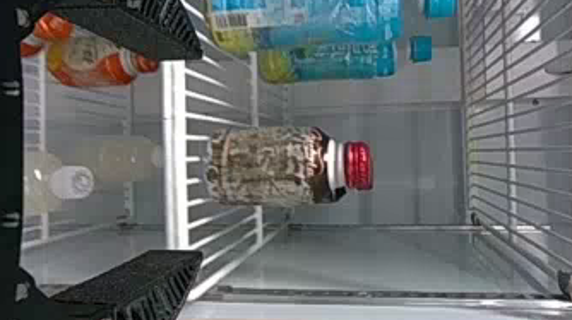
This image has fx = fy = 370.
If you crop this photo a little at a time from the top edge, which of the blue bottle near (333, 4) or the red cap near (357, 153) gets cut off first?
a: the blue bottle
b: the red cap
a
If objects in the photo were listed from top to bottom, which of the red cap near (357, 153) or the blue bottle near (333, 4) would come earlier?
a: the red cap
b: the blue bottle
b
